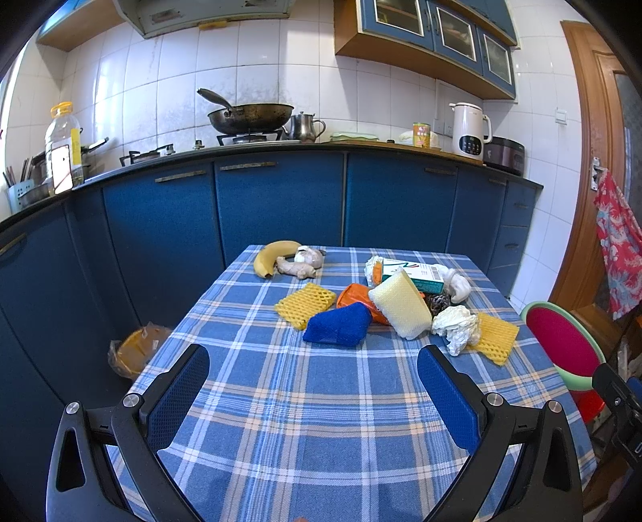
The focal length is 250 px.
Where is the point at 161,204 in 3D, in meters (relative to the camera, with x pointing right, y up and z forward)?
(-0.444, 0.200, 0.592)

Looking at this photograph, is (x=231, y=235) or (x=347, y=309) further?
(x=231, y=235)

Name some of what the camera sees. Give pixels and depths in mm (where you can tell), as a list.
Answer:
- yellow foam net (304,299)
- orange wrapper (353,295)
- blue cloth (338,329): 281 mm
- blue plaid tablecloth (304,406): 217 mm
- carton (413,275): 323 mm
- banana (275,255): 483 mm

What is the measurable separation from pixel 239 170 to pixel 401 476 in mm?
711

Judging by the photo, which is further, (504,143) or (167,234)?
(504,143)

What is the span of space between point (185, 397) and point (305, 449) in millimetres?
144

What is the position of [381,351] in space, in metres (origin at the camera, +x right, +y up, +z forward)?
(0.080, -0.094, 0.283)

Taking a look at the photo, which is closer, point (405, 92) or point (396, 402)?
point (396, 402)

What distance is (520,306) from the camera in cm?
118.6

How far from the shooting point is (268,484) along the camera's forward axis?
14.1 cm

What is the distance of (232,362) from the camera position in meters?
0.264

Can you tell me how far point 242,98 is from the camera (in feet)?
2.949

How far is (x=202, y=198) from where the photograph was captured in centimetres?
62.2

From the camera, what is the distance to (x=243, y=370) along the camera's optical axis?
25.4 centimetres

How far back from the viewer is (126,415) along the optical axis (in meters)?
0.052

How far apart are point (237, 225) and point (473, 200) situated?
0.919m

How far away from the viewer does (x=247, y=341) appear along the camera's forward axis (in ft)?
0.975

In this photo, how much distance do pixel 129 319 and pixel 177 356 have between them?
0.679 metres
